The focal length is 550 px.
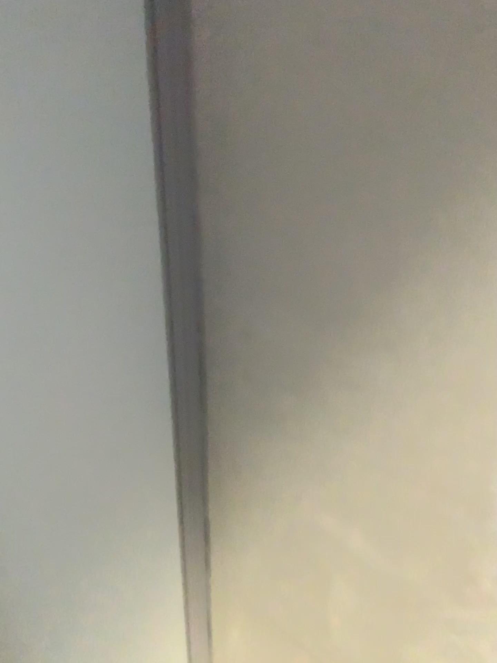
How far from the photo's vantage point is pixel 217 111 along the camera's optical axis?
20.1 inches

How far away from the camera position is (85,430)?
471 millimetres

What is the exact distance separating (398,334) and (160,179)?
24cm

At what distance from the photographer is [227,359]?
62 cm

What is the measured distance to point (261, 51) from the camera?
1.54 ft

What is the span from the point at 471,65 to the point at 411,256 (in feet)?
0.46

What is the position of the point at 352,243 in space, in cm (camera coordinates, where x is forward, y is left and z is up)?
(47, -9, 7)

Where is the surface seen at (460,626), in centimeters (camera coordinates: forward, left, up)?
(53, -21, -29)

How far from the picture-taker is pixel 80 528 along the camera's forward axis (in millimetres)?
494

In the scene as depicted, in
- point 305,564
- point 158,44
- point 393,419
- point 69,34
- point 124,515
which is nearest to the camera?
point 69,34

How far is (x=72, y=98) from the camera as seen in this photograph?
1.26 ft

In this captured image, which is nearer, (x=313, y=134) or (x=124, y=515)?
(x=313, y=134)

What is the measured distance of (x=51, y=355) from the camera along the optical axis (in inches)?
16.6

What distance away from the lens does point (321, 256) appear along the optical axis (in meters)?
0.50

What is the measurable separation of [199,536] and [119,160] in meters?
0.48

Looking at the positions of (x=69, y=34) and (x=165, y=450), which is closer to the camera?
(x=69, y=34)

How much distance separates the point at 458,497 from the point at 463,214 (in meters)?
0.25

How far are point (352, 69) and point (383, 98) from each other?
3 centimetres

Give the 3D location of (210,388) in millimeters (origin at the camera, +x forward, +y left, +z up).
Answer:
(644, 44, -75)

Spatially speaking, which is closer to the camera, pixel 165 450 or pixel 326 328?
pixel 326 328

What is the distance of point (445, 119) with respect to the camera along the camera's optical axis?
0.39 meters

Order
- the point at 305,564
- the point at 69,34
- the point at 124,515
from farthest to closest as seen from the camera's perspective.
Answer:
the point at 305,564 > the point at 124,515 > the point at 69,34

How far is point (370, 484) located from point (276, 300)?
0.20 meters
